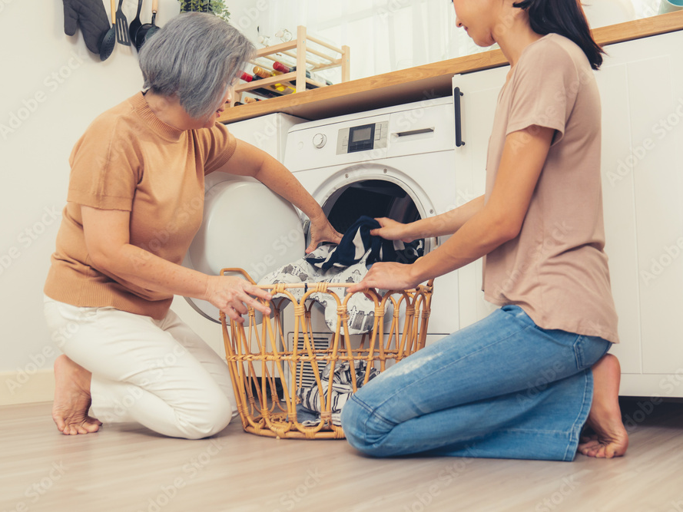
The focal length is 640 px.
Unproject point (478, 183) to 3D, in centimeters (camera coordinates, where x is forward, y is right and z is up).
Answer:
(159, 34, 18)

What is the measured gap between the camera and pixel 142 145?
1362 millimetres

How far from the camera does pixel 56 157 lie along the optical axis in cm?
223

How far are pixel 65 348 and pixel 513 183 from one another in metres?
1.02

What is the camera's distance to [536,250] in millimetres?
1089

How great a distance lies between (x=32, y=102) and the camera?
217 centimetres

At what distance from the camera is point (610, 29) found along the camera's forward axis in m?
1.44

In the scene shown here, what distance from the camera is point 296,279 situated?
1424 mm

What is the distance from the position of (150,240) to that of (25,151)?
1.00m

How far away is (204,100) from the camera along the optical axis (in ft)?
4.43

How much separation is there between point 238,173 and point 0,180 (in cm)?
94

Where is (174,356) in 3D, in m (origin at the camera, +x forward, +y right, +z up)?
(1.40, -0.37, -0.22)

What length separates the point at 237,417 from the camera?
1.64m

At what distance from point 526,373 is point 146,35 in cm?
207

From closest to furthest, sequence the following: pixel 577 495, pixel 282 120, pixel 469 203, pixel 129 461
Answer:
pixel 577 495 < pixel 129 461 < pixel 469 203 < pixel 282 120

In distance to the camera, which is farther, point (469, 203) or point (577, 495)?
point (469, 203)

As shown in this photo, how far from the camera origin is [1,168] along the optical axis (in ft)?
6.79

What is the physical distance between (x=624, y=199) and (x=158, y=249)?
3.44 ft

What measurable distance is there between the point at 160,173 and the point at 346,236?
430mm

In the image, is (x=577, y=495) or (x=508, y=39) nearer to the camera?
(x=577, y=495)

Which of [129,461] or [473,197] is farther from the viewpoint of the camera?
[473,197]

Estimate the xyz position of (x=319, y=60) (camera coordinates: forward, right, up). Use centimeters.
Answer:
(278, -10, 85)

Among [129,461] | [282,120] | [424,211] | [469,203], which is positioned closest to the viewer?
[129,461]
